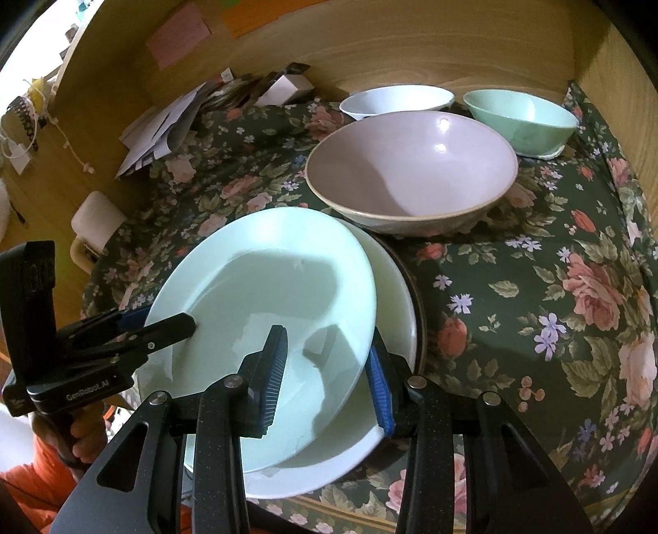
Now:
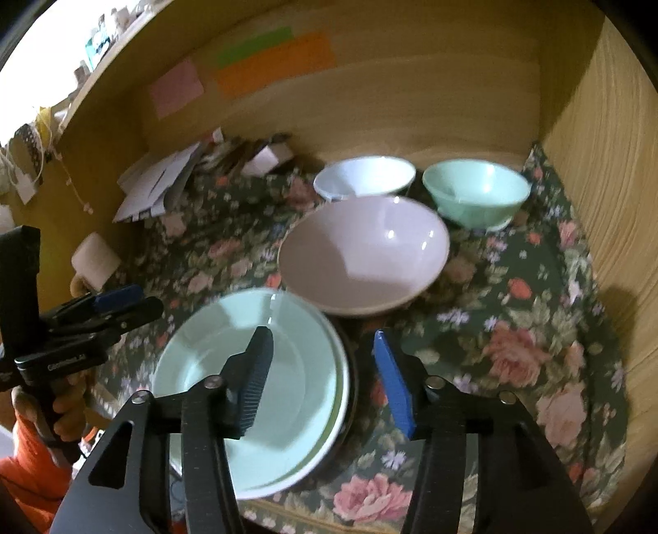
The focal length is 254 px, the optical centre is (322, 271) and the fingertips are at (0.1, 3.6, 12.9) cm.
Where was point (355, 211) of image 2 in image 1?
[394, 125]
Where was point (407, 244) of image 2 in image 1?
[464, 157]
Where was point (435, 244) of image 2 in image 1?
[499, 156]
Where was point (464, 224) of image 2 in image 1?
[516, 148]
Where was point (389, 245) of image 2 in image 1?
[441, 159]
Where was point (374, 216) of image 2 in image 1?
[418, 129]
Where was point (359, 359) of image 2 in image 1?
[423, 291]
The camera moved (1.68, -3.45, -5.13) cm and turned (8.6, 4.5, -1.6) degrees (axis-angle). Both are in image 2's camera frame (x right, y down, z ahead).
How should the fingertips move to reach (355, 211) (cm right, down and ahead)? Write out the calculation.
In image 1: (394, 125)
Lens distortion: too large to triangulate
Depth ≈ 27.9 cm
Right of the camera ≈ 3.7 cm
Down from the camera ≈ -6.8 cm
Offset = (right, down, depth) − fingertips = (3.7, -6.8, 27.9) − (0.1, 3.6, 12.9) = (3.6, -10.4, 15.0) cm
Between the fingers? no
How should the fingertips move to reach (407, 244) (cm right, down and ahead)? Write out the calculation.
In image 1: (464, 157)
Lens distortion: too large to triangulate
Depth ≈ 25.1 cm
Right of the camera ≈ 8.8 cm
Down from the camera ≈ -2.9 cm
Offset = (right, down, depth) − fingertips = (8.8, -2.9, 25.1) − (0.1, 3.6, 12.9) = (8.7, -6.5, 12.2) cm
Between the fingers? no
